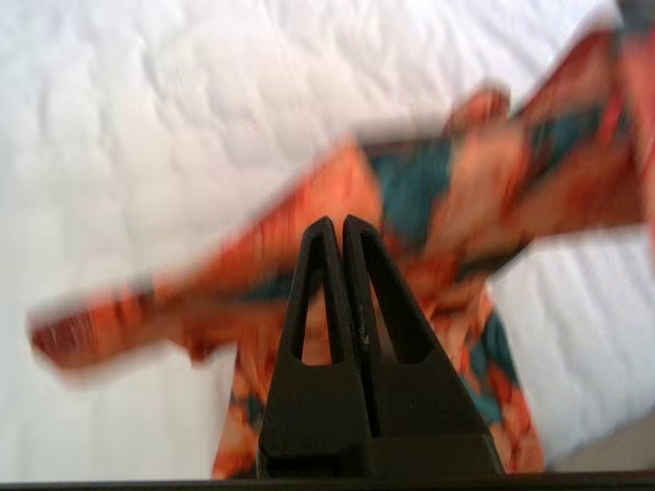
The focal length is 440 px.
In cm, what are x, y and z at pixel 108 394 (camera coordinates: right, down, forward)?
(-21.0, 14.3, 41.1)

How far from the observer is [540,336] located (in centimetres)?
53.9

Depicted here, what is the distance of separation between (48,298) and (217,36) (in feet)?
1.161

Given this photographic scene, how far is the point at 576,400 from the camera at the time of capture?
525 mm

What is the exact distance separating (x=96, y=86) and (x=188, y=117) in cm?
10.5

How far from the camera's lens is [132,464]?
39.7cm

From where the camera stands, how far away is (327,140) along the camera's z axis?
1.704ft

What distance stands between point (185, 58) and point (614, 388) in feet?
2.070

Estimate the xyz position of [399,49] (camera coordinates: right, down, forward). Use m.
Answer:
(0.095, -0.263, 0.604)

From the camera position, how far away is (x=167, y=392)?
42.0cm

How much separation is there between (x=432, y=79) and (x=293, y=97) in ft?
0.646

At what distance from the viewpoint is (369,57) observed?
0.583 metres

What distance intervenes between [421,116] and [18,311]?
498 millimetres

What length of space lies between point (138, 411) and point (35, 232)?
217mm

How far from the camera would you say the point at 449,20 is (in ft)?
2.065

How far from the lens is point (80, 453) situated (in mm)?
393

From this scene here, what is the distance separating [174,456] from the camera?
1.329ft

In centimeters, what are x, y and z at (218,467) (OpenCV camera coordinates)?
(-10.1, 20.5, 40.0)
